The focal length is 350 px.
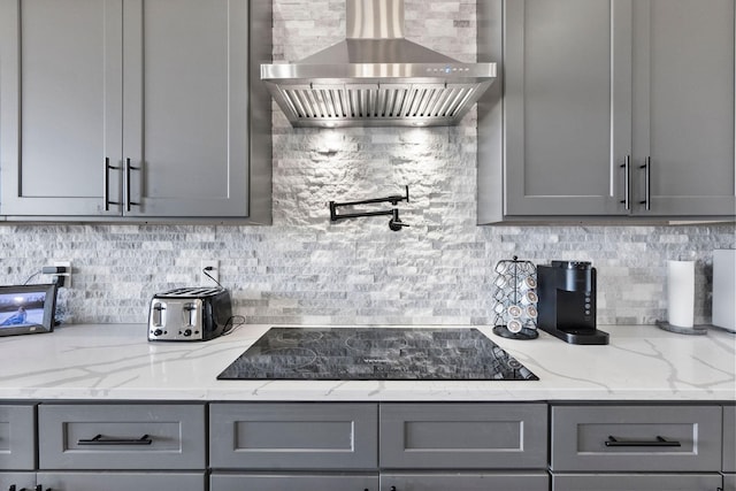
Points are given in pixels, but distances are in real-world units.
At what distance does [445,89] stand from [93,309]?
189cm

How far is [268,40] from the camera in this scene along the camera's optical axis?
5.26ft

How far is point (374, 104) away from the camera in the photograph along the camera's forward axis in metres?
1.43

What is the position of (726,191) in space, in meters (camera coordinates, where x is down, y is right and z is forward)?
(-0.20, 1.35, 1.32)

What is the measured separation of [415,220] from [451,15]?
0.99m

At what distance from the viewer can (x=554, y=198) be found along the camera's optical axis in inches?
51.9

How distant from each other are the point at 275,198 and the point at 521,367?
4.17 ft

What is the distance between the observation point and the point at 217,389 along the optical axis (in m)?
0.99

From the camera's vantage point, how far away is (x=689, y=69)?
1.32 meters

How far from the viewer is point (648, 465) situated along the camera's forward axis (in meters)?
1.00

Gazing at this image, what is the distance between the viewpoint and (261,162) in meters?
1.54

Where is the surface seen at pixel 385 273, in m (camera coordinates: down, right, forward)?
(0.13, 0.09, 1.71)

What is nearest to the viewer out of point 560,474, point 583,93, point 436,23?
point 560,474

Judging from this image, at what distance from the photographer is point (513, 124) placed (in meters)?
1.32

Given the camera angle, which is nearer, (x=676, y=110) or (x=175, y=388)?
(x=175, y=388)

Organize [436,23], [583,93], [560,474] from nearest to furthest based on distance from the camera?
[560,474] < [583,93] < [436,23]

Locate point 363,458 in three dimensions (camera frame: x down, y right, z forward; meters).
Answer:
(0.60, -0.01, 0.99)

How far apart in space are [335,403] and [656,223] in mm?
1650

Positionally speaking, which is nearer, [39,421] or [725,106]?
[39,421]

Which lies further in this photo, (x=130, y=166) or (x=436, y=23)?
(x=436, y=23)

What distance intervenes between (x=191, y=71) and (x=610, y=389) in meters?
1.77

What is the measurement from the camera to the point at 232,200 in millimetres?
1359

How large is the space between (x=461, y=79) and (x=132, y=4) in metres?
1.27
